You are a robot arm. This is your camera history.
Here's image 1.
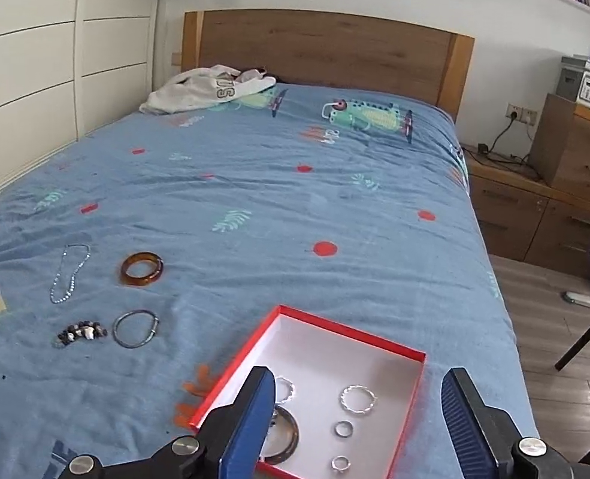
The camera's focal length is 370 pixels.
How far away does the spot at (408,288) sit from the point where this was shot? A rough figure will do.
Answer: Approx. 58cm.
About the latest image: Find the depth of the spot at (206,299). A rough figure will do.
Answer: Approx. 53cm.
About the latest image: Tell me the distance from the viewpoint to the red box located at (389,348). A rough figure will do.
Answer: Approx. 43cm.
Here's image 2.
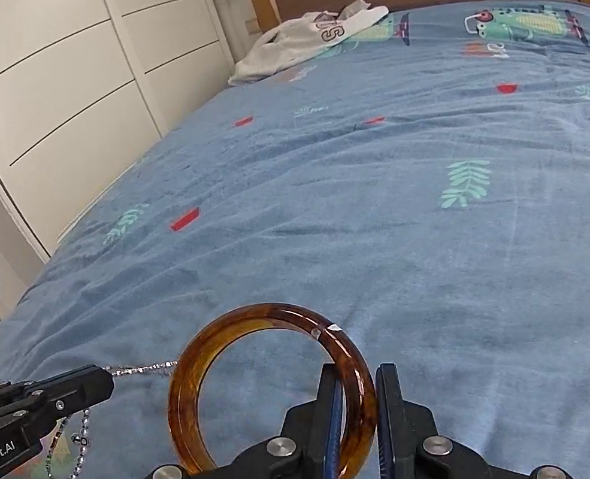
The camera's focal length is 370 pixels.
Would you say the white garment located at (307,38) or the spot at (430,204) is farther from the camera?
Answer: The white garment located at (307,38).
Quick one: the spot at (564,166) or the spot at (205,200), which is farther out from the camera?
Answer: The spot at (205,200).
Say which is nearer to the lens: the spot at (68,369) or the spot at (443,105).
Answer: The spot at (68,369).
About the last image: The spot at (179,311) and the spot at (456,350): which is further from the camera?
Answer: The spot at (179,311).
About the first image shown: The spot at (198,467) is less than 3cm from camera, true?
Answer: No.
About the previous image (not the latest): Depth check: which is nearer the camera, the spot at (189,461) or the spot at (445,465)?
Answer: The spot at (189,461).
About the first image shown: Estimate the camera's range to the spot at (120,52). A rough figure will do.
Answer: Approx. 173cm.
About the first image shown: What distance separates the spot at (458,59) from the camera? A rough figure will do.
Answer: Approx. 153cm.
